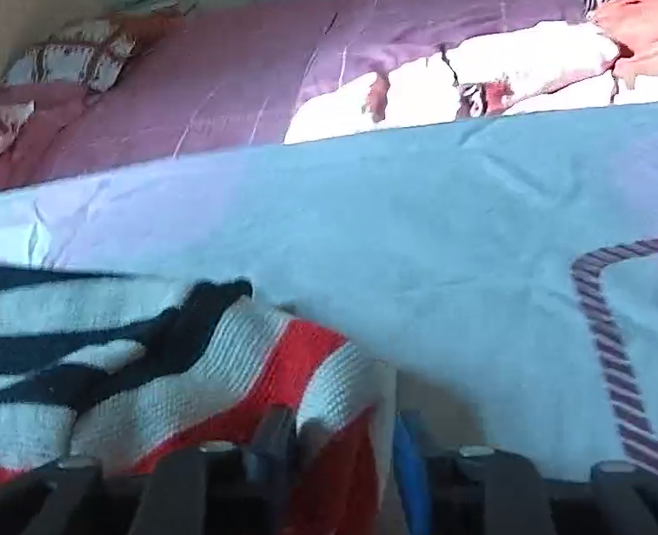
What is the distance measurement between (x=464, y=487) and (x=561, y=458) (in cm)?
9.5

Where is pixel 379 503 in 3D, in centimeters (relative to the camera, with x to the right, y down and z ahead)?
(1.3, 6.3, 16.6)

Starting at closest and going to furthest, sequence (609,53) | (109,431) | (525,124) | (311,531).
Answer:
1. (311,531)
2. (109,431)
3. (525,124)
4. (609,53)

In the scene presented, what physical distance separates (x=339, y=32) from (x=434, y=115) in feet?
1.869

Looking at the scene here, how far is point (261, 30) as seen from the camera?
166.7cm

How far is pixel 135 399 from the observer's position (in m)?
0.172

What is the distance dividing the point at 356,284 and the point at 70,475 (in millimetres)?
175

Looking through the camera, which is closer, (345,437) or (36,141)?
(345,437)

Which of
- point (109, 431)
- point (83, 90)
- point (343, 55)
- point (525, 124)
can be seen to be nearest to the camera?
point (109, 431)

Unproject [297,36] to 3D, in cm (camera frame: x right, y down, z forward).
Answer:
(-8.0, -57.2, 153.5)

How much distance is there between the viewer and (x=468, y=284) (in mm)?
239

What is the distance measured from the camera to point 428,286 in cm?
24.2

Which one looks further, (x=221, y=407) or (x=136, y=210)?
(x=136, y=210)

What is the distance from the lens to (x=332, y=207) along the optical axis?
29.9cm

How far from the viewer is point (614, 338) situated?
0.660 ft

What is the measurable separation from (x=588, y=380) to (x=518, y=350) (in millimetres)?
27

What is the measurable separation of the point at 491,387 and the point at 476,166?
0.136 m

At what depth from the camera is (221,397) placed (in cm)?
17.5

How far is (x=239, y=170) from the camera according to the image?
0.352 meters

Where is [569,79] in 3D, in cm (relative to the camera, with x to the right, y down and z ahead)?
(35.5, -27.9, 88.7)

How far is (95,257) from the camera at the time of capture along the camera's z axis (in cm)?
31.2

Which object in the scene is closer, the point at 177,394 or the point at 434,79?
the point at 177,394

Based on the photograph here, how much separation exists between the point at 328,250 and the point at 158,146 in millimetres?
988
